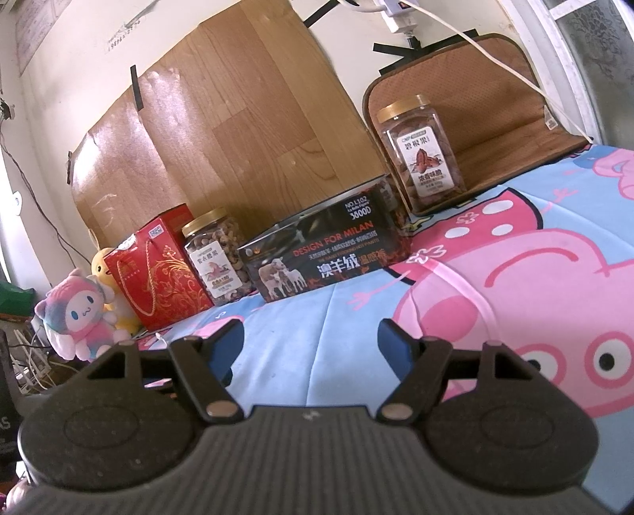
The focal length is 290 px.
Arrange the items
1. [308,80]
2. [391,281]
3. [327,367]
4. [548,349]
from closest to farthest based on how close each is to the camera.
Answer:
[548,349] < [327,367] < [391,281] < [308,80]

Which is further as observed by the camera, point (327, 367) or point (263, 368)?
point (263, 368)

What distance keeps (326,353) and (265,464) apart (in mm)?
181

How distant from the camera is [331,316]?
26.8 cm

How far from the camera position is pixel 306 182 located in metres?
0.549

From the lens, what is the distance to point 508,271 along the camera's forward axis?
0.598ft

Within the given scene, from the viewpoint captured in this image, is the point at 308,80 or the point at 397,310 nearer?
the point at 397,310

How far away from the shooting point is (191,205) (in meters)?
0.603

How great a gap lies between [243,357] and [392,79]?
1.597 feet

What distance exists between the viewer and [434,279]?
23.3 cm

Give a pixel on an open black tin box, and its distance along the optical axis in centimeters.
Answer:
[325,254], 32.7 centimeters

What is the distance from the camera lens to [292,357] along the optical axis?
234 millimetres

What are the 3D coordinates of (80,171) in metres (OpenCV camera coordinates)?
(-0.631, -0.228, 0.615)

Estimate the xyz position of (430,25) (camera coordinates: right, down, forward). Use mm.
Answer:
(226, -426, 394)

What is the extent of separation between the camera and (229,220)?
1.665ft

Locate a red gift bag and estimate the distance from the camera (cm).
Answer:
(159,273), 50.9 cm

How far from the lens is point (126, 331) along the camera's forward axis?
53.7 centimetres

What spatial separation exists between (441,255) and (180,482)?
0.892ft

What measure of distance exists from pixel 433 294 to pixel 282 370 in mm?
133
